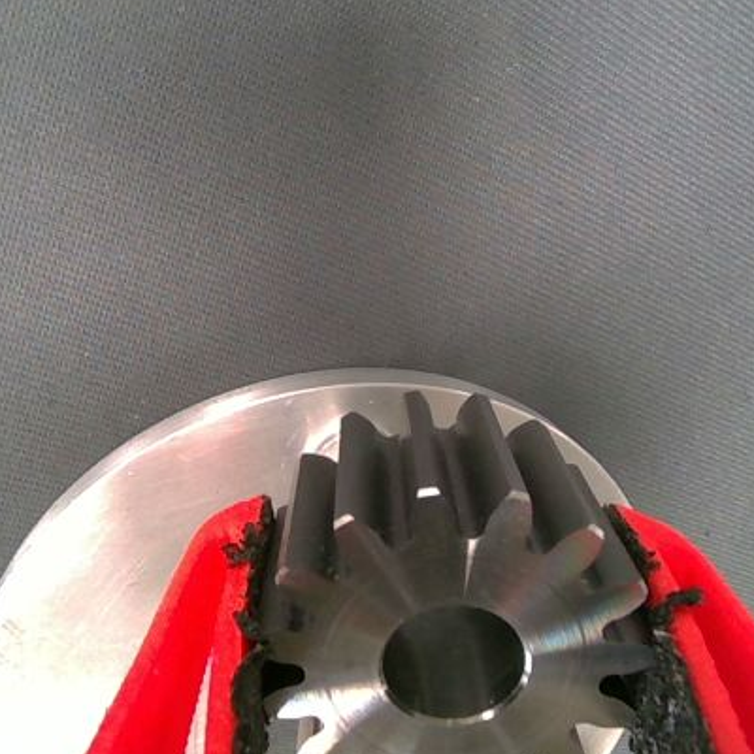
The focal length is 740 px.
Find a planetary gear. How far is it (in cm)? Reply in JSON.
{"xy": [453, 619], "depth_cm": 7.7}
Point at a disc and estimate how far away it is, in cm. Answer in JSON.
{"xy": [119, 551], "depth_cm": 11.7}
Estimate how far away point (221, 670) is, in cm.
6.9
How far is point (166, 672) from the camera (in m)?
0.067
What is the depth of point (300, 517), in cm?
8.1
